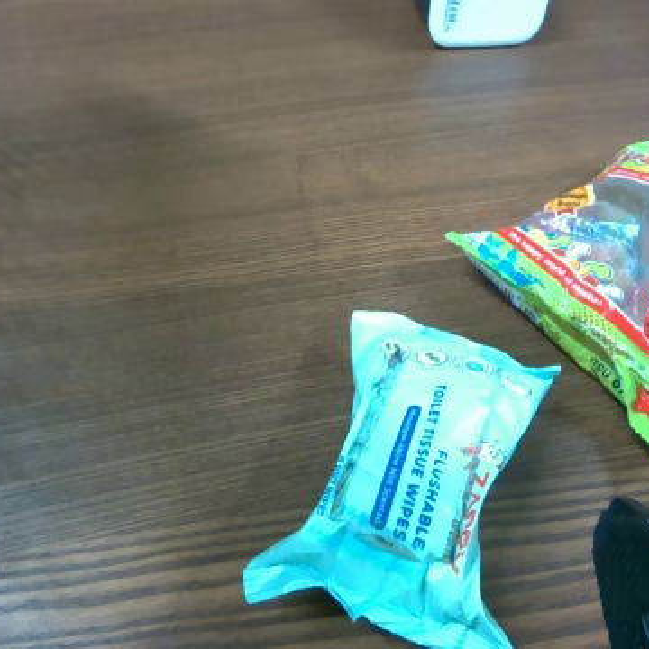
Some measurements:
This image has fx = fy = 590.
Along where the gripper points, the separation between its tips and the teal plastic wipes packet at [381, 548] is 0.05 metres.
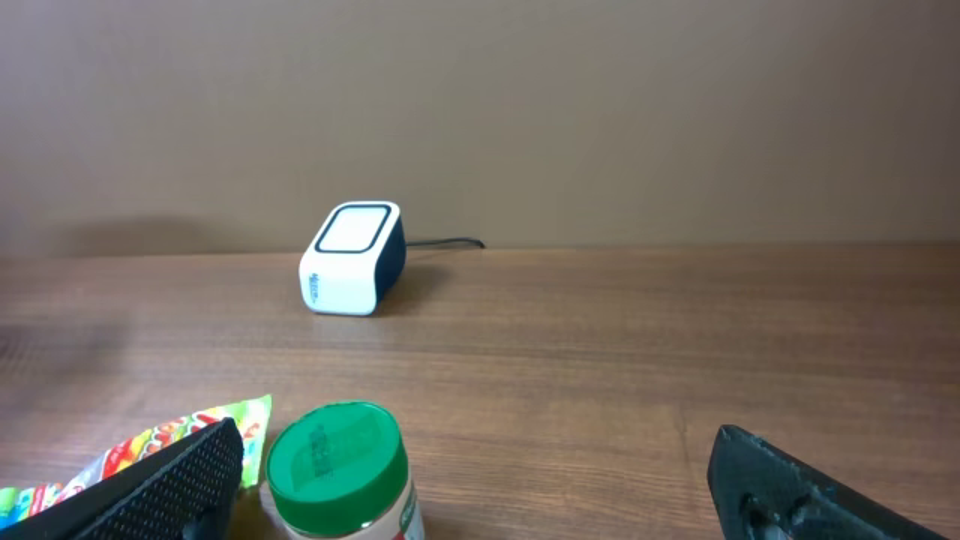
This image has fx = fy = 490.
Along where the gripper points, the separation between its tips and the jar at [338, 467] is 0.09 metres.
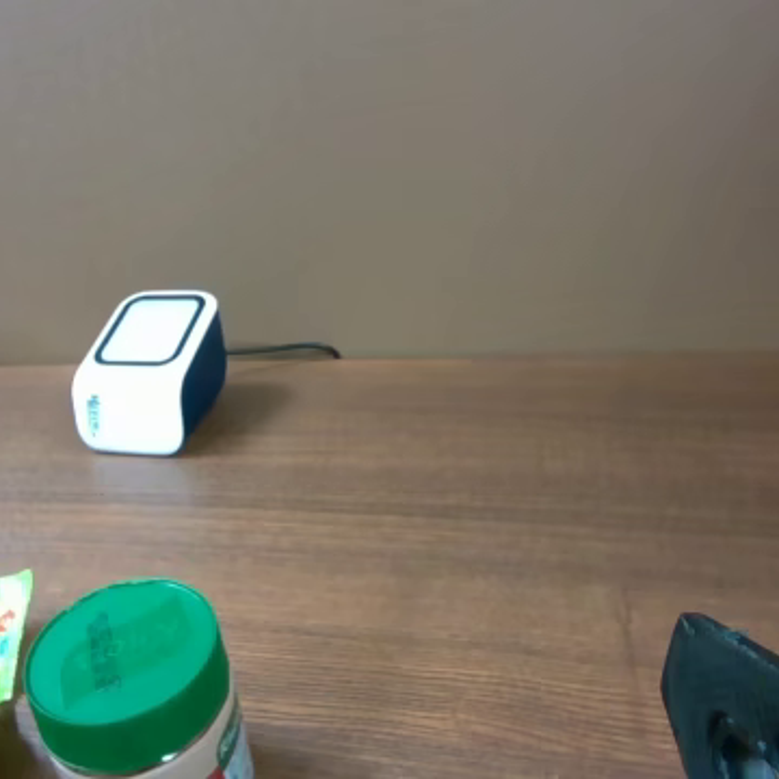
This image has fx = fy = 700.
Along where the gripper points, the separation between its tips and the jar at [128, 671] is 0.09 metres.
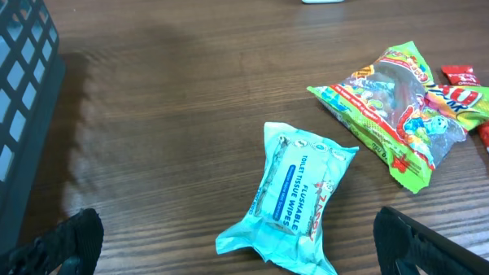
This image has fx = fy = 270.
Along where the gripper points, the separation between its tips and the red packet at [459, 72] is 0.25 metres.
